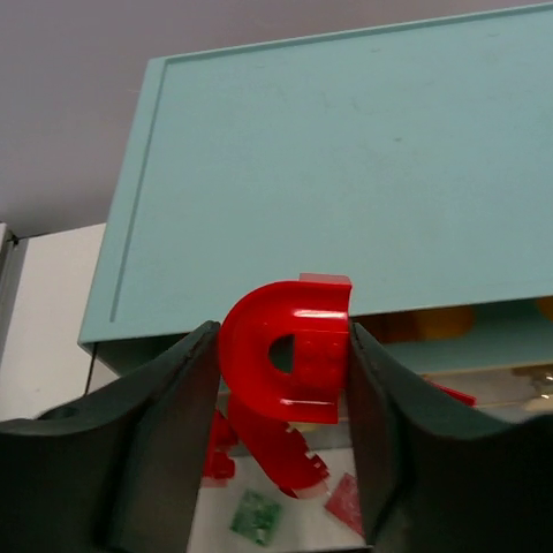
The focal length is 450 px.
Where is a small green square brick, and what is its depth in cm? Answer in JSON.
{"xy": [257, 517], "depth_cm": 36.1}
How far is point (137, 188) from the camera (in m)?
0.26
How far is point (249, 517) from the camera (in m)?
0.36
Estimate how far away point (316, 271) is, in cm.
21.1
